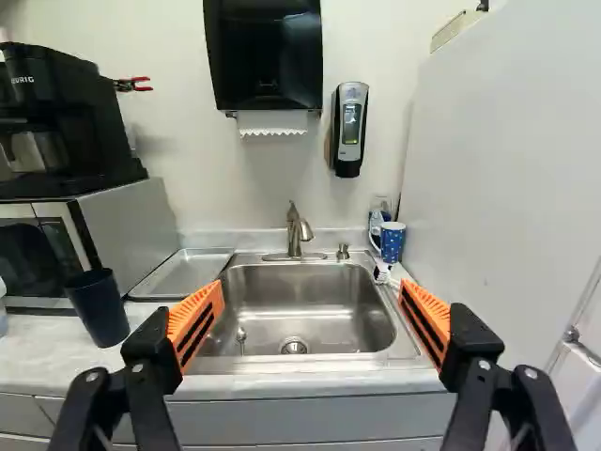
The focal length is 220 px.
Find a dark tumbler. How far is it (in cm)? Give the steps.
Position in the image: (99, 305)
Edges: (85, 271), (113, 345)
Span in the image = sqrt((113 - 85)^2 + (345 - 271)^2) = 79 px
Physical span ≈ 18.2 cm
Depth = focal length * physical span / span in the image = 220 * 18.2 / 79 = 50.7 cm
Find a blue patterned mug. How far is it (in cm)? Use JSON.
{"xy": [392, 243], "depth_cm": 80.7}
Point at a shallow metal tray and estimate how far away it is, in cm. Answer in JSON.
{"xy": [183, 275], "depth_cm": 78.3}
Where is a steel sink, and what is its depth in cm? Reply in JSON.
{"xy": [301, 309], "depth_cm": 88.6}
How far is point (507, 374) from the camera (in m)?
0.104
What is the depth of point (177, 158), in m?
0.858
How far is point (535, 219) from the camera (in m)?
0.340
